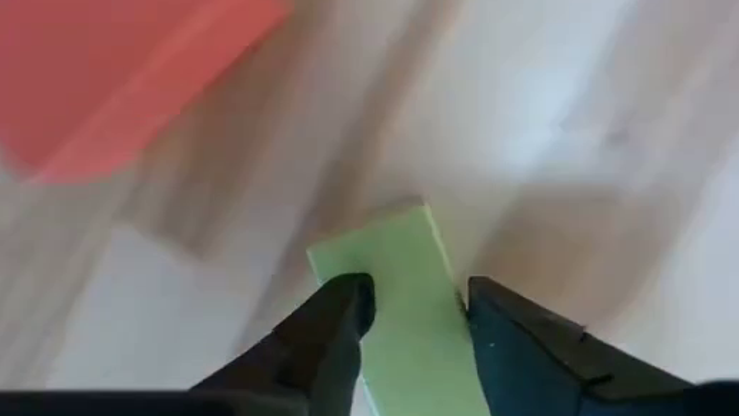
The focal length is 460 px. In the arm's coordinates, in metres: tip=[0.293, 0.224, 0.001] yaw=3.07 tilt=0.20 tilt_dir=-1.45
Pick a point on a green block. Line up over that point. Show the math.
Green block: pixel (425, 392)
Spot straight below the gripper: (413, 292)
Error right in the image ≈ 0.003 m
Error up in the image ≈ -0.023 m
Image right, in the arm's axes = (cos(yaw), sin(yaw)) = (cos(3.07), sin(3.07)) = (-0.997, 0.072)
Image up, in the arm's axes = (-sin(yaw), cos(yaw)) = (-0.072, -0.997)
Move = error right × image right + error up × image up = 0.003 × (-0.997, 0.072) + (-0.023) × (-0.072, -0.997) = (-0.001, 0.023) m
Target = tip + move = (0.293, 0.224) + (-0.001, 0.023) = (0.292, 0.247) m
Distance to move = √((-0.001)² + 0.023²) = 0.023 m
Lined up already (within 0.02 m)? 0.023 ≥ 0.02, so no
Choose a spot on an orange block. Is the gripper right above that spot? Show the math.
Orange block: pixel (107, 33)
Spot straight below the gripper: (413, 292)
Error right in the image ≈ -0.053 m
Error up in the image ≈ 0.052 m
Image right, in the arm's axes = (cos(yaw), sin(yaw)) = (cos(3.07), sin(3.07)) = (-0.997, 0.072)
Image up, in the arm's axes = (-sin(yaw), cos(yaw)) = (-0.072, -0.997)
Move = error right × image right + error up × image up = -0.053 × (-0.997, 0.072) + 0.052 × (-0.072, -0.997) = (0.049, -0.056) m
Target = tip + move = (0.293, 0.224) + (0.049, -0.056) = (0.342, 0.168) m
Distance to move = √(0.049² + (-0.056)²) = 0.074 m
Lined up (within 0.02 m)? 0.074 ≥ 0.02, so no
